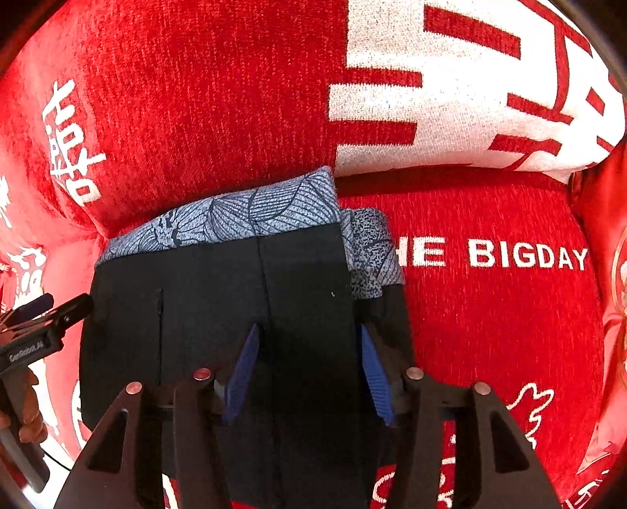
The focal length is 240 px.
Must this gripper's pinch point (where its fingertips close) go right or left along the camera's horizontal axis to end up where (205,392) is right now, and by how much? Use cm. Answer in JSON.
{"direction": "left", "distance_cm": 3.7}

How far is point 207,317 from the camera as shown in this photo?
0.440 ft

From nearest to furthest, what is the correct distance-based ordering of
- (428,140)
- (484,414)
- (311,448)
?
1. (484,414)
2. (311,448)
3. (428,140)

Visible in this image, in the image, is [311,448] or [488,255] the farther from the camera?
[488,255]

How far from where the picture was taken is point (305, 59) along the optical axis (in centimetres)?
9.5

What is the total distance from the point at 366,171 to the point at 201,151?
0.405 ft

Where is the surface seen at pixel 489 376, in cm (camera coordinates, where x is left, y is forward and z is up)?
(-13.8, 13.0, -8.6)

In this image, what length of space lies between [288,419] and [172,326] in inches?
3.71

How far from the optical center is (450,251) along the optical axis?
0.17 metres

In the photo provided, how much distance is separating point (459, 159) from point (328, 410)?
0.20m

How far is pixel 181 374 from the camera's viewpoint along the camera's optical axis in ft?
0.41

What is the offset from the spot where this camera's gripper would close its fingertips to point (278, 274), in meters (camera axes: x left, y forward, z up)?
(0.017, 0.002, 0.031)

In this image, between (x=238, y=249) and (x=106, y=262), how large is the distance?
5.75 inches

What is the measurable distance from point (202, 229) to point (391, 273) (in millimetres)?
122

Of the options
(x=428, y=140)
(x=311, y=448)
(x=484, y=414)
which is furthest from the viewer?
(x=428, y=140)

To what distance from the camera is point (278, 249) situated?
0.441ft

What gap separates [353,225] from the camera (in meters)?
0.15

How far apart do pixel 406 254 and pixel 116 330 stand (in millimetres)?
239

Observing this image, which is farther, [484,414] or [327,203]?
[327,203]

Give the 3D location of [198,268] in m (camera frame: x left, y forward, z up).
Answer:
(0.071, 0.145, -0.003)

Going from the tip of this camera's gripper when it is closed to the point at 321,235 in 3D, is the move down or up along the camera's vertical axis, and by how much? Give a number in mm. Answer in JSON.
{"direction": "up", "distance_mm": 52}

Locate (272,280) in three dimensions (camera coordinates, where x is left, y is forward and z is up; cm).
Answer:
(1.9, 13.1, -0.9)

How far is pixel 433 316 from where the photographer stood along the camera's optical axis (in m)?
0.16

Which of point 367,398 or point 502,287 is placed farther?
point 502,287

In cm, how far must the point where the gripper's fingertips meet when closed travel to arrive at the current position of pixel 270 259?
4.5

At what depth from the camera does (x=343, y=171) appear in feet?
0.56

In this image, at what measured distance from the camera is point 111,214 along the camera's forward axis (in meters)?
0.18
